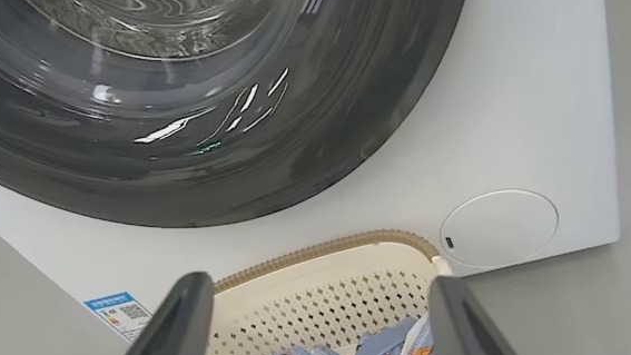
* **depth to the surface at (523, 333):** 52cm.
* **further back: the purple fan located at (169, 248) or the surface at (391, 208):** Purple fan not visible.
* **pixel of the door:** (126, 1)
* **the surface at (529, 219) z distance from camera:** 51cm.
